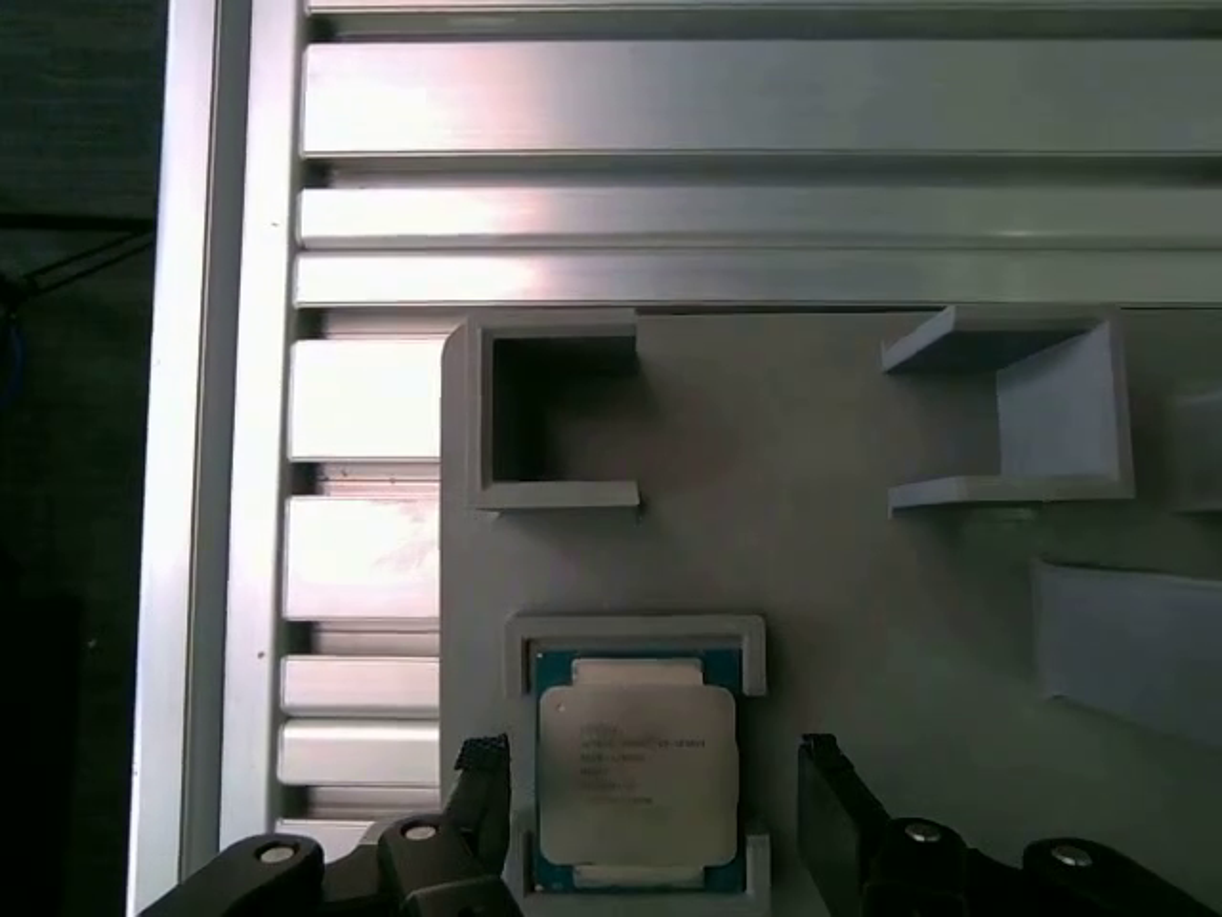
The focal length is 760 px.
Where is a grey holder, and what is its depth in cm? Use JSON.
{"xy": [1054, 363], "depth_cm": 15.7}
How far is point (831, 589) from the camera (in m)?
0.18
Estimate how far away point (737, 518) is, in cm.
18.1
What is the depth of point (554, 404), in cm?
18.5
